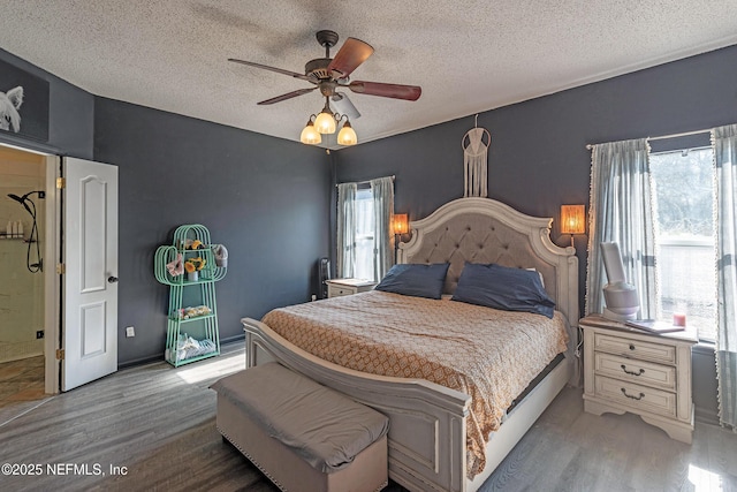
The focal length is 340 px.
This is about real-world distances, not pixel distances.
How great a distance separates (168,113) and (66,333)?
8.18 feet

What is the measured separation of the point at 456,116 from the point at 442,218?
3.97ft

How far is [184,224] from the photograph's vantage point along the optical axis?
4.01 meters

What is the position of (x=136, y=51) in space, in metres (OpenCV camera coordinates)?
(-1.78, -1.49, 2.58)

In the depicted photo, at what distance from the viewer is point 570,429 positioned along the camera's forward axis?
2.45 meters

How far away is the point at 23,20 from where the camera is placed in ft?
7.30

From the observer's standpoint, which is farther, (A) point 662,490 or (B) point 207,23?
(B) point 207,23

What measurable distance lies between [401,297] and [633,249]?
2.06 m

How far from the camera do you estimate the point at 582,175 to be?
314 cm

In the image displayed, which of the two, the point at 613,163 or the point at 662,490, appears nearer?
the point at 662,490

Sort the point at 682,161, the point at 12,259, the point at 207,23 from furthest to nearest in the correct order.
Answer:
the point at 12,259 > the point at 682,161 > the point at 207,23

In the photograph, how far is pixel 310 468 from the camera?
1616 mm

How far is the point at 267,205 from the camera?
4.78 metres

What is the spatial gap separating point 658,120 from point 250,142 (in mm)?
4376

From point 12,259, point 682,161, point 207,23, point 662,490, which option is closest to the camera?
point 662,490

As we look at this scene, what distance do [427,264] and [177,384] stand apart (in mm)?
2837

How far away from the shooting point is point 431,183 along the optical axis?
4.29m

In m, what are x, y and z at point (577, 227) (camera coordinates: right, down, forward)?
(1.87, -0.17, 3.03)

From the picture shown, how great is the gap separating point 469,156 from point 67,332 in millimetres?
4389

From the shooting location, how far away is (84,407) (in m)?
2.80

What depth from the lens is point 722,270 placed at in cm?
244

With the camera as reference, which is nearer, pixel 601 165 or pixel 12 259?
pixel 601 165

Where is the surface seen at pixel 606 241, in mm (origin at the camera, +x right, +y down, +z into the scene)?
(2075, -40, 2947)
